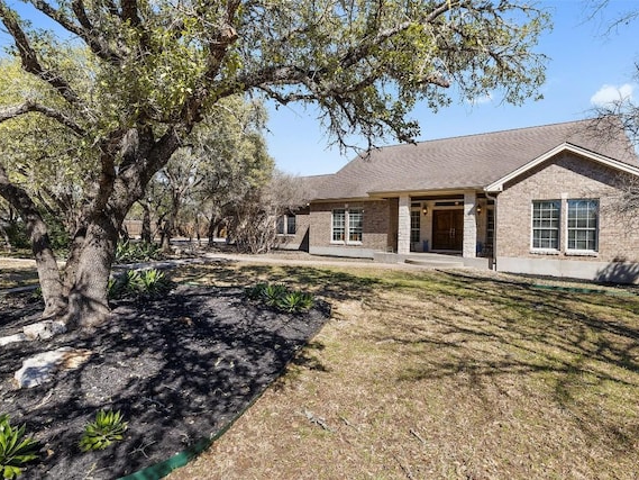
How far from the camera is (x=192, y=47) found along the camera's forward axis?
15.0 ft

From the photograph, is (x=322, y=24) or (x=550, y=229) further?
(x=550, y=229)

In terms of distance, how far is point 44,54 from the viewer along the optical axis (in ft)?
20.3

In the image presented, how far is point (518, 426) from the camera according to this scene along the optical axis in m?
3.74

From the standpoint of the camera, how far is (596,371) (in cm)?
509

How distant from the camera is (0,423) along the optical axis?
9.64ft

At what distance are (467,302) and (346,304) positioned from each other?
9.65 feet

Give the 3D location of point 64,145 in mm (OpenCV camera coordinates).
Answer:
(-4842, -1789, 6861)

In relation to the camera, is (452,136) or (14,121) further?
(452,136)

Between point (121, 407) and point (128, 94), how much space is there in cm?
388

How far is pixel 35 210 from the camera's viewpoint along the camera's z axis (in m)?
6.52

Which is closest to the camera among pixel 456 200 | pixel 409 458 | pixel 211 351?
pixel 409 458

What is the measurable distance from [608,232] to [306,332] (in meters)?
13.0

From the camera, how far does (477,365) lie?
5.09 m

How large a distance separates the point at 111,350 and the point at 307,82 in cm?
502

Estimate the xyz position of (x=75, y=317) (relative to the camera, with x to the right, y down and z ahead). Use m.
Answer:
(-3.85, 1.23, 5.72)

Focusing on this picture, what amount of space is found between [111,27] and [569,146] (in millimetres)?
14710

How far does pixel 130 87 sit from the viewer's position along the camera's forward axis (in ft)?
15.8

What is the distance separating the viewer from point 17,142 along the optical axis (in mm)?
6718

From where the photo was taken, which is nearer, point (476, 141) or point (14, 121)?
point (14, 121)

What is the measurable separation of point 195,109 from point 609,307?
9.86 metres

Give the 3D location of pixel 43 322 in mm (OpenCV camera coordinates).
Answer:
(-4333, 1287, 5657)

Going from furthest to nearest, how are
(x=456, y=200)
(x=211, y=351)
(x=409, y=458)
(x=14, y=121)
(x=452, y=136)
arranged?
(x=452, y=136)
(x=456, y=200)
(x=14, y=121)
(x=211, y=351)
(x=409, y=458)
